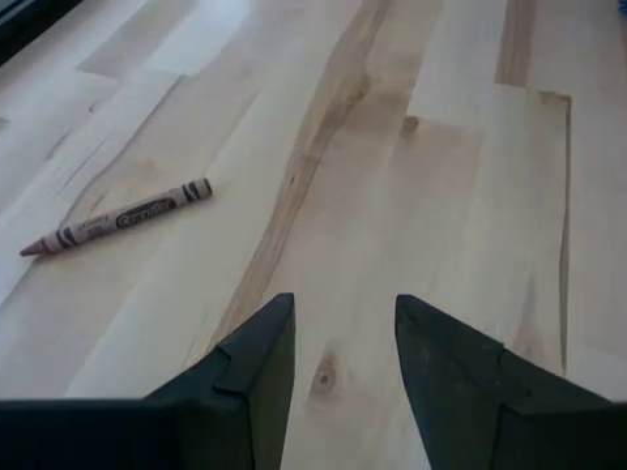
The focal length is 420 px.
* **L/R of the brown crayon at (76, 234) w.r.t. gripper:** Left
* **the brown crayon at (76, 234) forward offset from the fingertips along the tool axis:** 3.5 in
